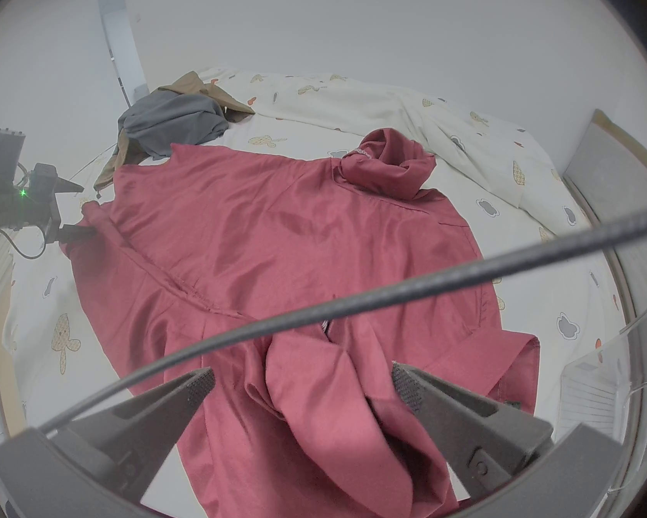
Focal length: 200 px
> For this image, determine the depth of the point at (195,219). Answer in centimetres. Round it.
23 centimetres, roughly.
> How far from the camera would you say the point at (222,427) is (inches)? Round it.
It's 4 inches away.
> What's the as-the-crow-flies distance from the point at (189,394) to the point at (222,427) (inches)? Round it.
My estimate is 3 inches.
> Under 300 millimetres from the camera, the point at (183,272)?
yes
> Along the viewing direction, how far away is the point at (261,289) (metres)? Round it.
It's roughly 0.18 metres from the lens.
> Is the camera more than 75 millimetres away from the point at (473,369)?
yes
